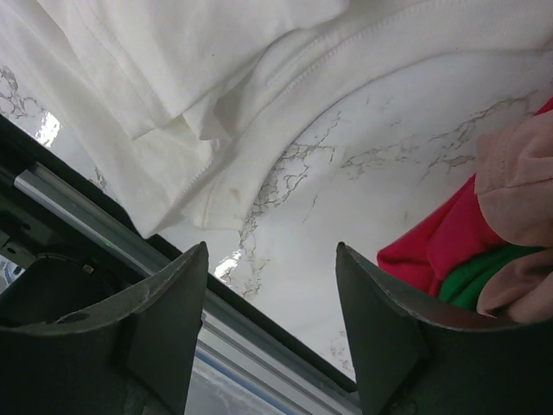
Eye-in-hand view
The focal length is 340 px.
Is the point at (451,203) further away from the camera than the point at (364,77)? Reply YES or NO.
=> YES.
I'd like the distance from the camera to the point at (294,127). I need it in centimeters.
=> 16
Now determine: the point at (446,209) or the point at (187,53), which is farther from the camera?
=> point at (446,209)
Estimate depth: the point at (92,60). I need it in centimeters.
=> 14
